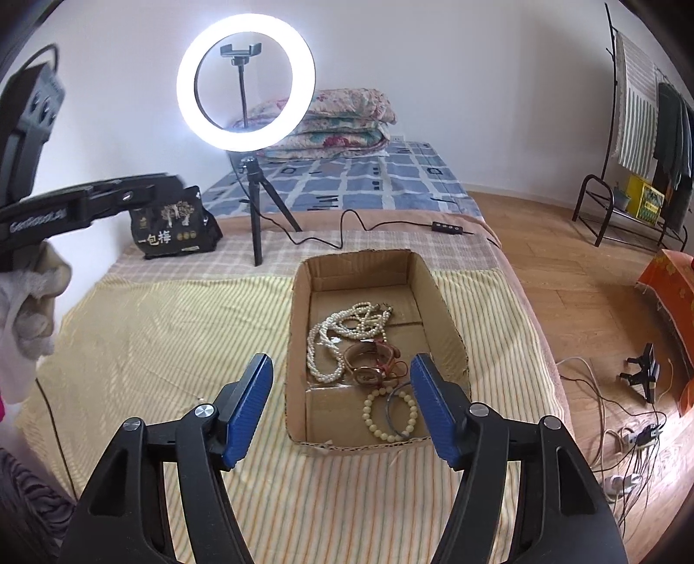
what depth is the spot at pixel (183, 121) at
Report lengths in metres. Tell me briefly.
Somewhere near 0.746 m.
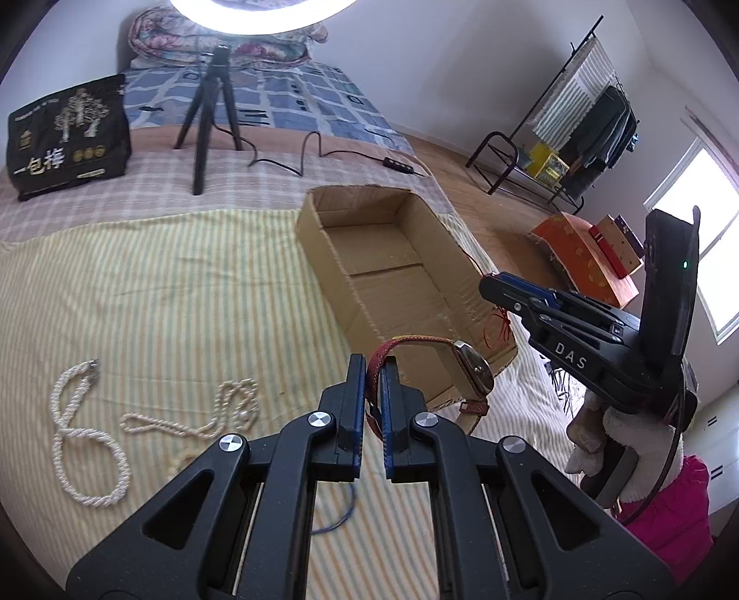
what depth is the spot at pixel (220, 224) at
Report lengths in metres. Tell me briefly.
Somewhere near 0.291 m.
